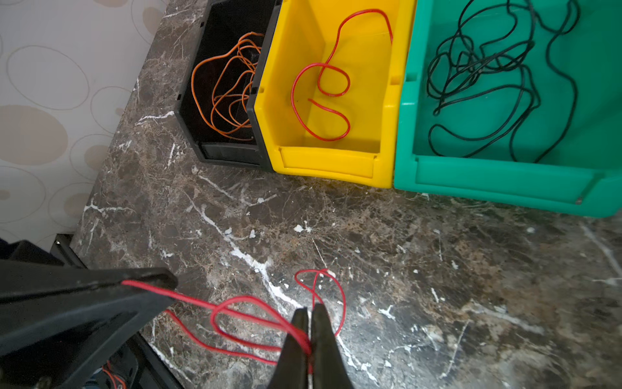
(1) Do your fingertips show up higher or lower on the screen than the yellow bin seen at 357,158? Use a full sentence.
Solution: The fingertips are lower in the picture.
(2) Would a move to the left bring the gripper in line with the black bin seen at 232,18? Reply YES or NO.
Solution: YES
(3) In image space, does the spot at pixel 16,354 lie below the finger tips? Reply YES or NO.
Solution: YES.
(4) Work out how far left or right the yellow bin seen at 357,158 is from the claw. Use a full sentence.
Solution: Lining my fingers up with the yellow bin seen at 357,158 takes a sideways move of 4.1 centimetres to the right.
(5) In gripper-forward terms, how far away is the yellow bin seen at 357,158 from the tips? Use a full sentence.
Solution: Along the gripper's pointing direction, the yellow bin seen at 357,158 lies ahead of the fingertips by 11.2 centimetres.
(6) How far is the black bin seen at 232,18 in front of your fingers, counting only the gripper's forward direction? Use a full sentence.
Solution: The forward offset of the black bin seen at 232,18 from the gripper's fingertips along the approach axis is 27.7 centimetres.
